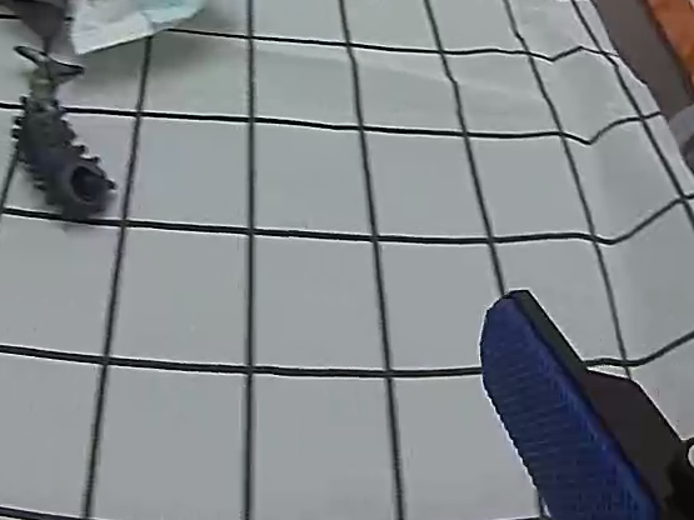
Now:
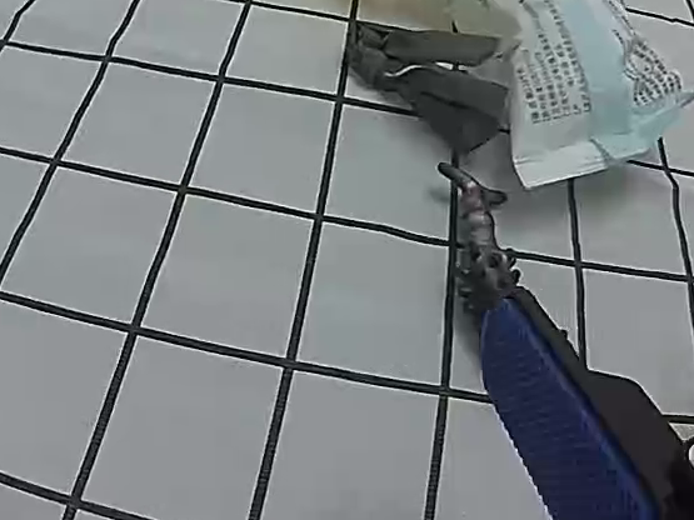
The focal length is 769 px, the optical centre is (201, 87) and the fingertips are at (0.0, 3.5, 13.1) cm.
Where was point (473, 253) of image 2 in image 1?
[25, 105]
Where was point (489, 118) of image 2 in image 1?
[56, 8]
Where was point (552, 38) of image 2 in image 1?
out of view
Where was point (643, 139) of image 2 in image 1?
[193, 7]
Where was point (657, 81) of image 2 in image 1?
out of view
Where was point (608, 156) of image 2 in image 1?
[154, 23]
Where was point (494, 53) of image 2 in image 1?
out of view
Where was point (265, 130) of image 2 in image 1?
out of view
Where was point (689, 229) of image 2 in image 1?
[261, 80]
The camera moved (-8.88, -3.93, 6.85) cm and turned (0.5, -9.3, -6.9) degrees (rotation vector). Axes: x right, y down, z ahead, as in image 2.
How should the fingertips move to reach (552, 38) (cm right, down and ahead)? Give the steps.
Same point in image 1: out of view, so can't triangulate
Estimated depth ≈ 21.9 cm
Right of the camera ≈ 10.8 cm
Down from the camera ≈ -1.5 cm
From the fingertips = (right, down, depth) − fingertips = (10.8, -1.5, 21.9) − (0.0, 3.5, 13.1) = (10.8, -5.0, 8.8) cm
Between the fingers? no
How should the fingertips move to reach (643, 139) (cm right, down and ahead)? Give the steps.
Same point in image 1: (193, 7)
Lens distortion: too large to triangulate
Estimated depth ≈ 20.3 cm
Right of the camera ≈ 13.3 cm
Down from the camera ≈ 1.6 cm
From the fingertips = (right, down, depth) − fingertips = (13.3, 1.6, 20.3) − (0.0, 3.5, 13.1) = (13.3, -1.9, 7.2) cm
Between the fingers? no
